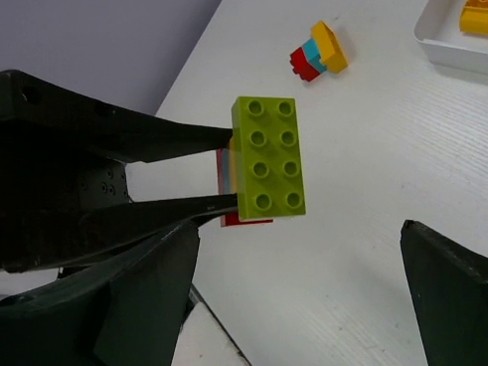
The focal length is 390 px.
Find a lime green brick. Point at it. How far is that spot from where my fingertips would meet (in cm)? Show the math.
Where the fingertips would meet: at (297, 228), depth ~ 14.9 cm
Lime green brick: at (266, 154), depth ~ 20.1 cm
Forward = object depth - fingertip depth = 20.1 - 14.9 = 5.2 cm
Right of the fingertips ~ -1.6 cm
Down from the fingertips ~ -3.0 cm
Straight-line distance = sqrt(forward**2 + right**2 + down**2) = sqrt(5.2**2 + (-1.6)**2 + (-3.0)**2) = 6.2 cm
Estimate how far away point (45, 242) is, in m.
0.149
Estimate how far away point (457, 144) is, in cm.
38.0
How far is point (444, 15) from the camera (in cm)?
42.3
